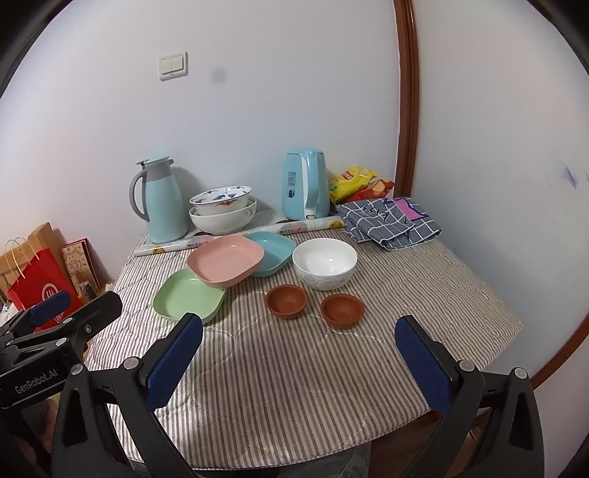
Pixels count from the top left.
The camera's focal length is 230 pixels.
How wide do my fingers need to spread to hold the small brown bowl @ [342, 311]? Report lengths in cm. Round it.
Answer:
Approx. 7cm.
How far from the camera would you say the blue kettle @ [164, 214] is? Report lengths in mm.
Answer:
Approx. 539mm.
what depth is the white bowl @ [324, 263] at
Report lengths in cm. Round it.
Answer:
Approx. 47cm.
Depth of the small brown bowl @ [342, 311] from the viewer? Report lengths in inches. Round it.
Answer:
Approx. 15in.
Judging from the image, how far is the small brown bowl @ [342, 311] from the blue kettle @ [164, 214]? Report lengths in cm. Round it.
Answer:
Approx. 51cm.
